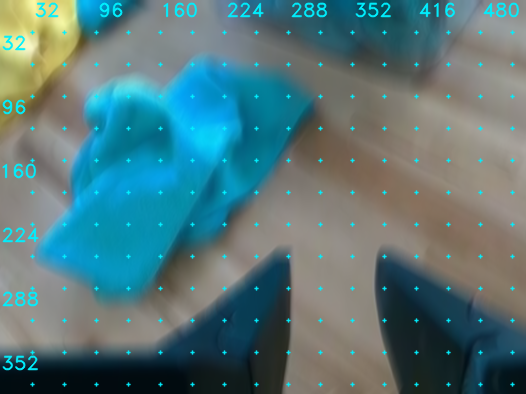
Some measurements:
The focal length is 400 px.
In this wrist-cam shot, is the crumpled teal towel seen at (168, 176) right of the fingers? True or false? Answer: false
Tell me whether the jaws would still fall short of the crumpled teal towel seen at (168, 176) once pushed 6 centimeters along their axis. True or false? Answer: true
